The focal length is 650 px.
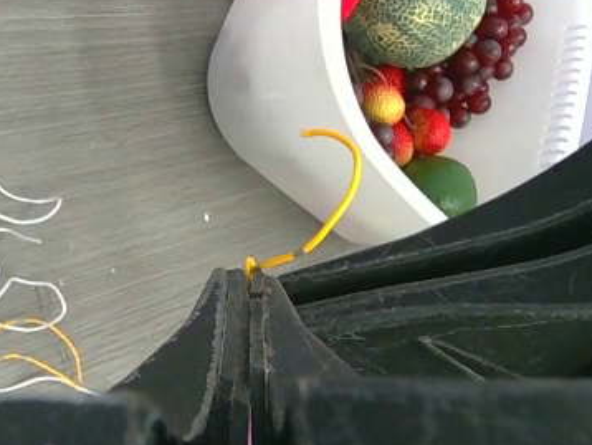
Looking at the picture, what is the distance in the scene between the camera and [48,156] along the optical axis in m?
0.372

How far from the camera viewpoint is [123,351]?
1.310 ft

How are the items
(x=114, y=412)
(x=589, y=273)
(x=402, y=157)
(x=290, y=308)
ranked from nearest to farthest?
(x=114, y=412) → (x=290, y=308) → (x=589, y=273) → (x=402, y=157)

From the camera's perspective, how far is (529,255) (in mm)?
164

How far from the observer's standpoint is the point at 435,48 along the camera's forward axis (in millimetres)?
499

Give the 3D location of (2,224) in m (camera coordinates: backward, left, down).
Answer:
(-0.352, 0.163, 0.001)

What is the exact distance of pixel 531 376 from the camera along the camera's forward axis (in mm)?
163

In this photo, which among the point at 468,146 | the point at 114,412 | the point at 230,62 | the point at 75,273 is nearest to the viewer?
the point at 114,412

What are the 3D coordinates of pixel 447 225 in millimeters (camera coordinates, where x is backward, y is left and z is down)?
(-167, -38, 1)

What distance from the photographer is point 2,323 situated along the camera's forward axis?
0.349 meters

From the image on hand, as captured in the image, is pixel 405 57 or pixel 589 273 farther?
pixel 405 57

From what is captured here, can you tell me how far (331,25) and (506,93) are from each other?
0.966 ft

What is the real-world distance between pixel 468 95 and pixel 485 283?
0.444 meters

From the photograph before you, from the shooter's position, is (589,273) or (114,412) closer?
(114,412)

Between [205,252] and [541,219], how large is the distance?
31.3cm

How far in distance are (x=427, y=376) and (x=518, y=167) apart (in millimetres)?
403

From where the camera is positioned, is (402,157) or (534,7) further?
(534,7)

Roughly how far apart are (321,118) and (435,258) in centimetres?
21.2

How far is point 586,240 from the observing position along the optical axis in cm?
16.4

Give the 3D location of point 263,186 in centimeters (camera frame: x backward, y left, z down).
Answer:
(-49.0, 2.5, -2.8)

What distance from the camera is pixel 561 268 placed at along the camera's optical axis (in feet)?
0.484

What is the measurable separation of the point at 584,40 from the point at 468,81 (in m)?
0.107

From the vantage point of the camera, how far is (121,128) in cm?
40.7
